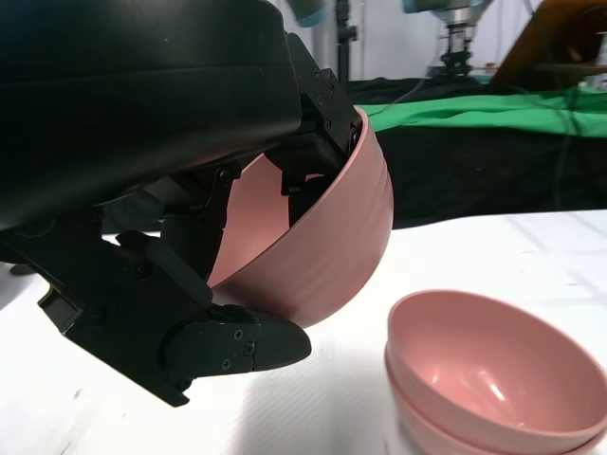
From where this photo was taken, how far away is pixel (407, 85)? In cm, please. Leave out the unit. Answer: 114.2
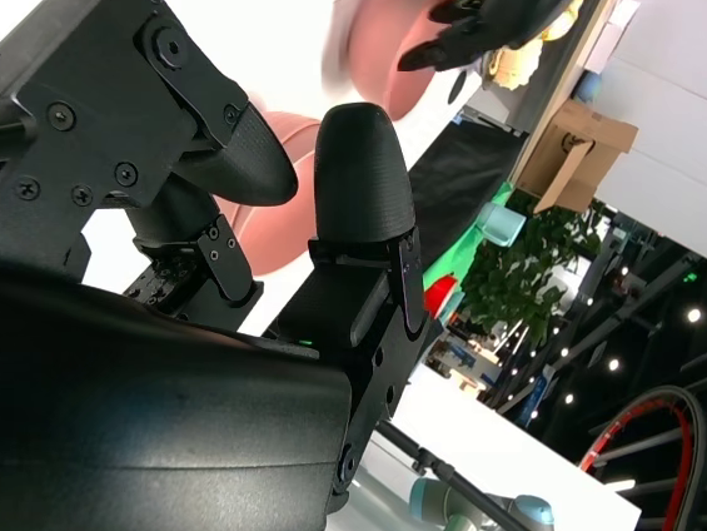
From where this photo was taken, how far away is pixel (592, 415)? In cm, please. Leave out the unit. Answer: 482.9
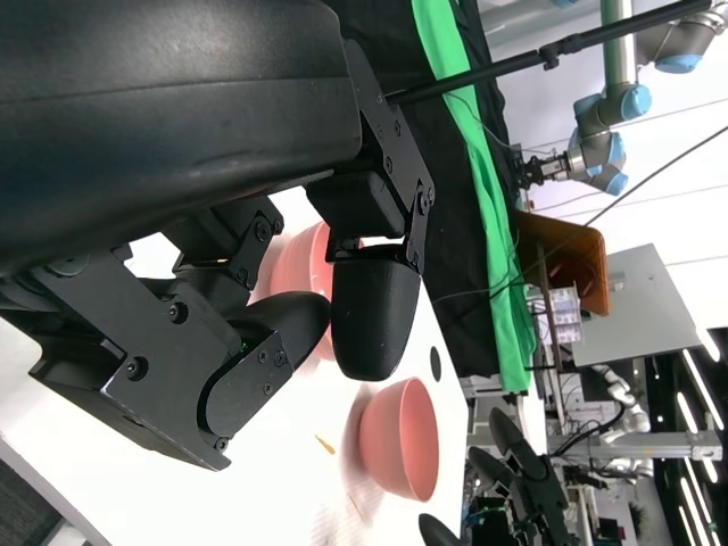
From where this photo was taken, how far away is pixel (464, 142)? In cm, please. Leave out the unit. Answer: 87.6
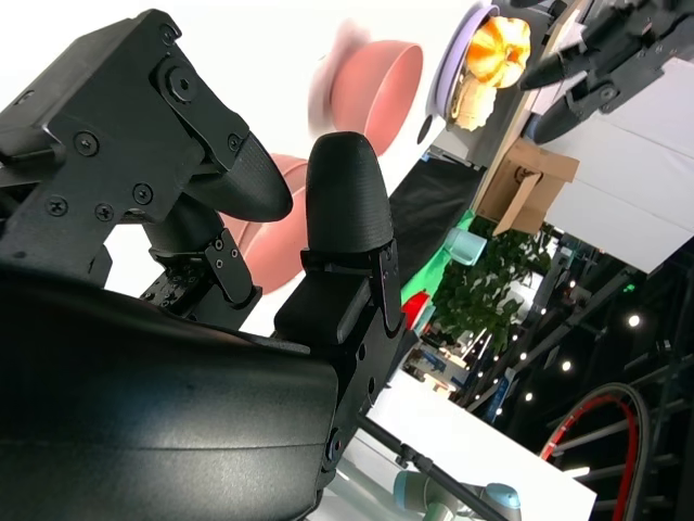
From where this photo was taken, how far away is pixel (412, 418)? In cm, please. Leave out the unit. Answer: 204.8
